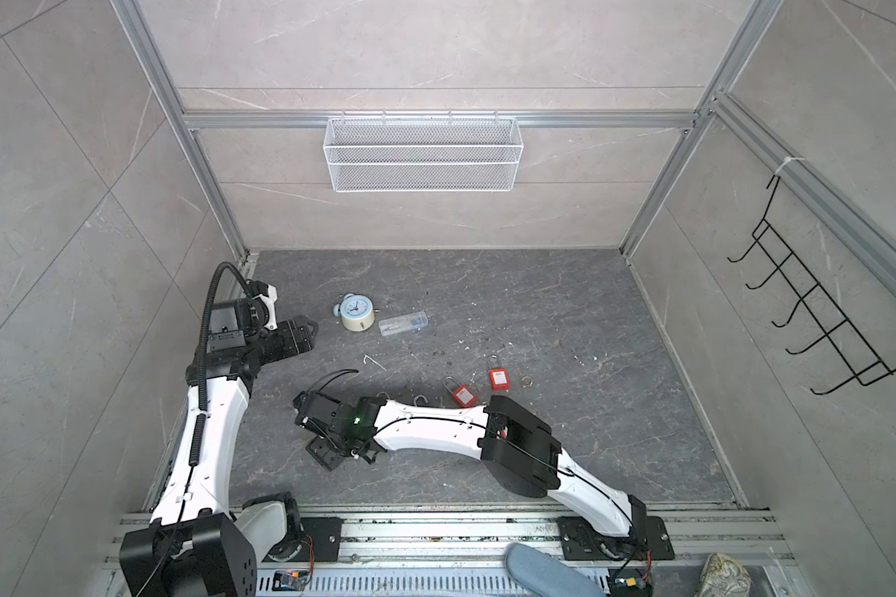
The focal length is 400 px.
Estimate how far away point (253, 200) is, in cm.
112.7
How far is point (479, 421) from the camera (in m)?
0.546
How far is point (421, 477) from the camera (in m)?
0.824
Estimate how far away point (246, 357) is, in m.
0.576
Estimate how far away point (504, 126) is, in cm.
93.4
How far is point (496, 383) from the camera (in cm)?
94.2
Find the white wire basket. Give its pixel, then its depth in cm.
(354, 164), 101.2 cm
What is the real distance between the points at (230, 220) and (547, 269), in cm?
93.1
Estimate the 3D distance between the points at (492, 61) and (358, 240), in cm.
62.1
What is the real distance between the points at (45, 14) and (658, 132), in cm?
121.0
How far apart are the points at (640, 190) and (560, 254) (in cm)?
27.2
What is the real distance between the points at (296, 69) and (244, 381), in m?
0.673
